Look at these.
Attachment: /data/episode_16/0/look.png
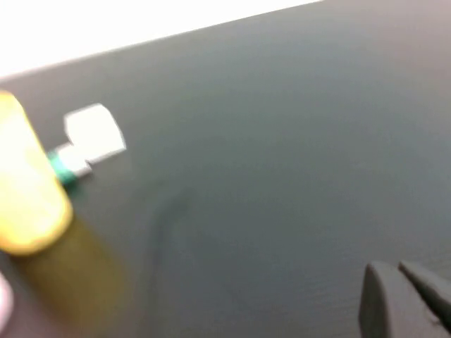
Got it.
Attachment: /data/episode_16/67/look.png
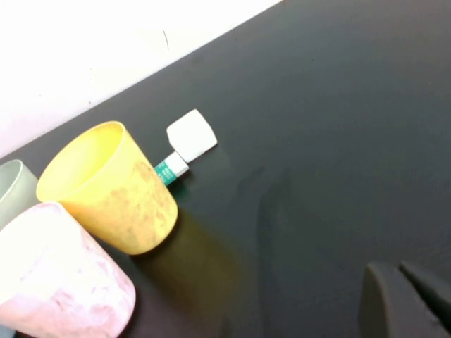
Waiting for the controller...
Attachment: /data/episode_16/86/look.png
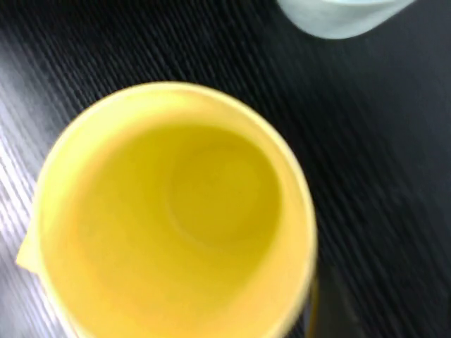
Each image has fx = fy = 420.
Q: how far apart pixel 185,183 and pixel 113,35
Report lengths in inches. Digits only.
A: 3.2
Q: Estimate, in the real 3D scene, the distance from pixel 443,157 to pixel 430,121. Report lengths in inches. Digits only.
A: 0.6
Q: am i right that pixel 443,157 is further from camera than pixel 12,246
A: No.
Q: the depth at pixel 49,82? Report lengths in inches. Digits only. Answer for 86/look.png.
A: 8.6
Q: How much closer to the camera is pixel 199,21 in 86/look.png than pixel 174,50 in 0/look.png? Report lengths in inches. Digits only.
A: 8.6
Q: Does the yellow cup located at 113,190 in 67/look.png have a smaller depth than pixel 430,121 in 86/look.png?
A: No.
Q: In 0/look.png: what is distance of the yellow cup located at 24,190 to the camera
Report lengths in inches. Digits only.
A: 9.4
